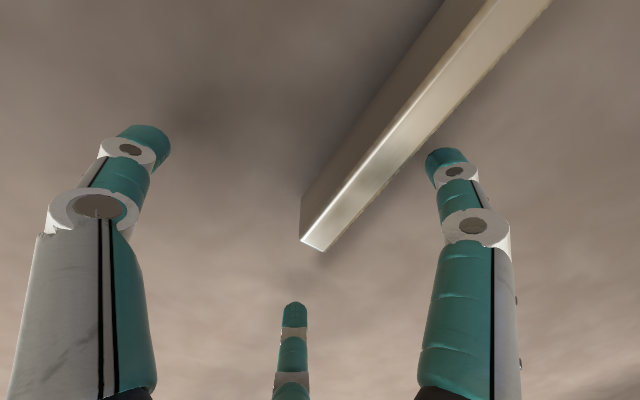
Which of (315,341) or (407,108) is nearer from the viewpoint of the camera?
(407,108)

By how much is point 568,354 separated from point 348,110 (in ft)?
1.31

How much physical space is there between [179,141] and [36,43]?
0.07m

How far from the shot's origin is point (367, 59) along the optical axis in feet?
0.38

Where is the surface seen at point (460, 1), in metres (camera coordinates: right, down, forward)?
(0.055, -0.077, 0.089)

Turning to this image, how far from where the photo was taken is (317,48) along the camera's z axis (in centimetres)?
11.2

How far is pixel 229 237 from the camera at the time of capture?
0.547 feet

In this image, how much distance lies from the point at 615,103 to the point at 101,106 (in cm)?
28.6

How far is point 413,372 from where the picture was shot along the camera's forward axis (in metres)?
0.28

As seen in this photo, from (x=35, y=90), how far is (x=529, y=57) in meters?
0.25

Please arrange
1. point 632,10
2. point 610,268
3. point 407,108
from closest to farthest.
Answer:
point 407,108 < point 632,10 < point 610,268

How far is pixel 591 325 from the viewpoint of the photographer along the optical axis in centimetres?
24.8

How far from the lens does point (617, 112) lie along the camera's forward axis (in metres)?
0.14

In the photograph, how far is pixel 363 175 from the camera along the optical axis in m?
0.10

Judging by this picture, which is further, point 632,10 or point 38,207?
point 38,207

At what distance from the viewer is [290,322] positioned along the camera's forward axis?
155mm

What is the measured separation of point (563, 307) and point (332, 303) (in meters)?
0.23

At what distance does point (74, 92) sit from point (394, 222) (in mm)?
200

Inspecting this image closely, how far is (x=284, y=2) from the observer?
103mm

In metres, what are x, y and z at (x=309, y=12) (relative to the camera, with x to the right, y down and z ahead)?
(-0.005, -0.086, 0.105)

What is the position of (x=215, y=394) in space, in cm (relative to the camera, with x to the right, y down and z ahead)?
(-13.0, 24.3, 28.5)

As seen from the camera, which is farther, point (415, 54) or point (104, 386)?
point (415, 54)

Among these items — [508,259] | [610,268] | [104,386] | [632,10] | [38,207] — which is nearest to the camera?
[104,386]
